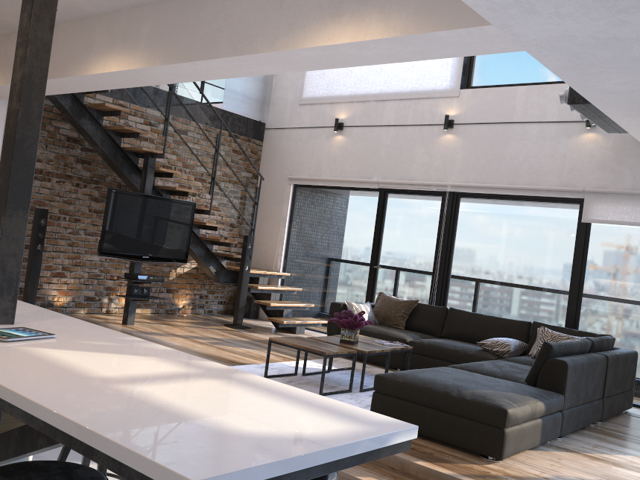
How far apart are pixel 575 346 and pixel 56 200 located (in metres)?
5.79

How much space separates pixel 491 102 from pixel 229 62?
4553mm

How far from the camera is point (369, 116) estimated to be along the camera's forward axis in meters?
8.88

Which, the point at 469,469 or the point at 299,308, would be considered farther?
the point at 299,308

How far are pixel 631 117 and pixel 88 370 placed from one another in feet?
9.50

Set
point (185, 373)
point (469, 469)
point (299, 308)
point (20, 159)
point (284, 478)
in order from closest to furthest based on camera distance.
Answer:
1. point (284, 478)
2. point (185, 373)
3. point (20, 159)
4. point (469, 469)
5. point (299, 308)

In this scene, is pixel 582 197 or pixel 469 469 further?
pixel 582 197

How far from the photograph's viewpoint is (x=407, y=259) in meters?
8.39

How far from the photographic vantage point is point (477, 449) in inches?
161

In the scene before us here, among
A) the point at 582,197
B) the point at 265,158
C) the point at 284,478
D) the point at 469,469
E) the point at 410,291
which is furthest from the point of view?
the point at 265,158

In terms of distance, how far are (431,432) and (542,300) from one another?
346 centimetres

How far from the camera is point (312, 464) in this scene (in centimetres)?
152

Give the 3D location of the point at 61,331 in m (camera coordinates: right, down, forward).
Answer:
(-1.04, 0.37, 2.67)

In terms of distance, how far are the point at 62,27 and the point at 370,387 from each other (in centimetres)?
387

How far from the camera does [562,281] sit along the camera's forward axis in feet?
23.4

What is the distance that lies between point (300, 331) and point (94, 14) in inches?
197

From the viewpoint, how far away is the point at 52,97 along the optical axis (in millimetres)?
7038

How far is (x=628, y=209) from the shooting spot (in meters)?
6.67

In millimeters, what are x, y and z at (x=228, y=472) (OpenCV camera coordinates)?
(-183, 464, 1321)

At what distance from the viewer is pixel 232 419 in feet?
5.61

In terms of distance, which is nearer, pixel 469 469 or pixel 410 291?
pixel 469 469

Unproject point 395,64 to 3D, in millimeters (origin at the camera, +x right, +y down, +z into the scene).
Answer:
(1000, -2306, 8666)

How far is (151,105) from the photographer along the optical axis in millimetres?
7411
